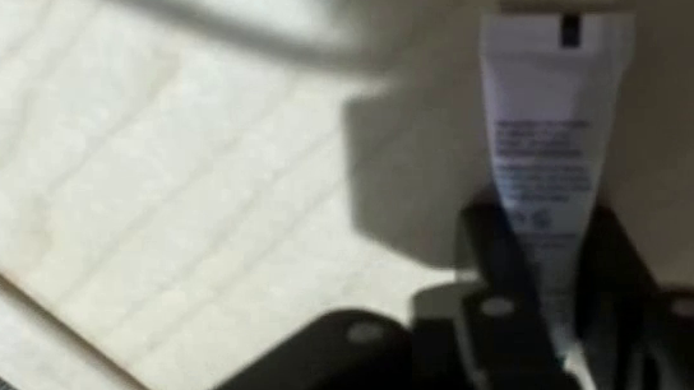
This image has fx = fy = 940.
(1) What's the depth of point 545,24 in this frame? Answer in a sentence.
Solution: From where the picture was taken, point 545,24 is about 14.5 cm away.
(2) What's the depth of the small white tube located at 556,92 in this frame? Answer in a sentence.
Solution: From where the picture was taken, the small white tube located at 556,92 is about 14.7 cm away.
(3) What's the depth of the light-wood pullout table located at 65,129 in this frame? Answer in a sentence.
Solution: From where the picture was taken, the light-wood pullout table located at 65,129 is about 16.6 cm away.
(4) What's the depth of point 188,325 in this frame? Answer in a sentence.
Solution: From where the picture was taken, point 188,325 is about 18.8 cm away.
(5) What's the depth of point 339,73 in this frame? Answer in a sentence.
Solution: From where the picture was taken, point 339,73 is about 15.7 cm away.
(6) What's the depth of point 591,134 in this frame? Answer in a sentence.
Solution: From where the picture was taken, point 591,134 is about 15.0 cm away.
